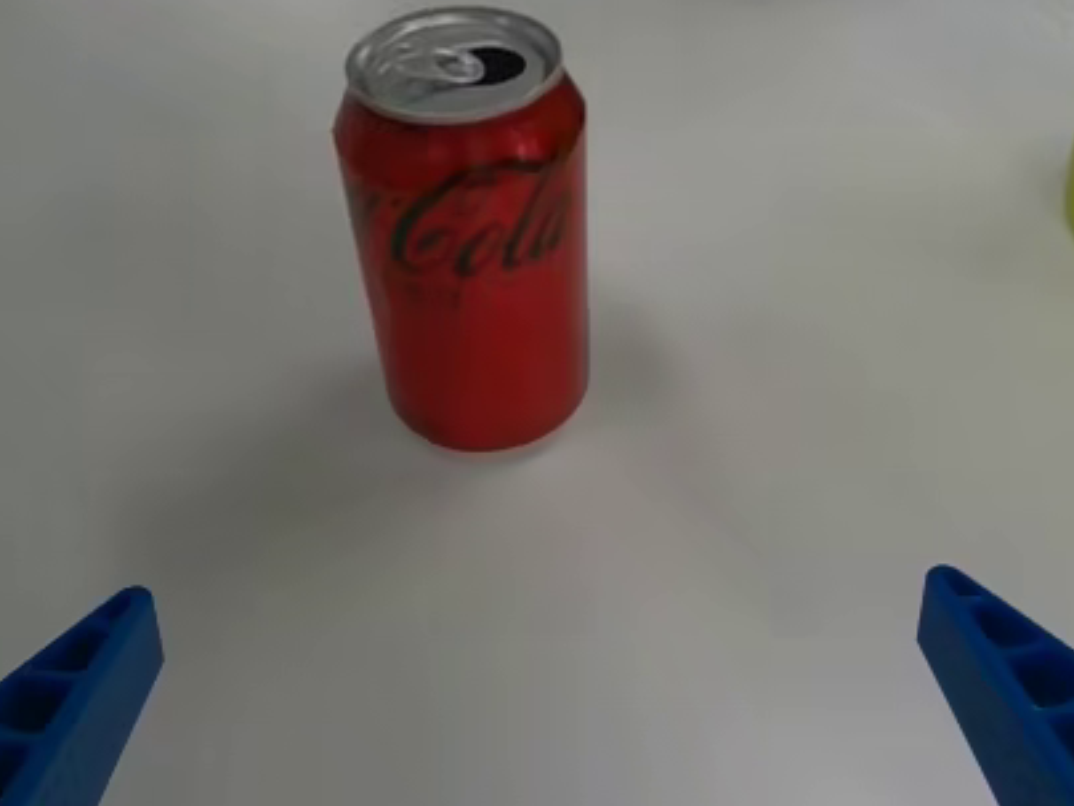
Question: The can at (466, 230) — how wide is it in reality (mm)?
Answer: 63

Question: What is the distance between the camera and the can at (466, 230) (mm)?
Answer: 260

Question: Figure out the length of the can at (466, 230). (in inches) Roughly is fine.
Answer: 5

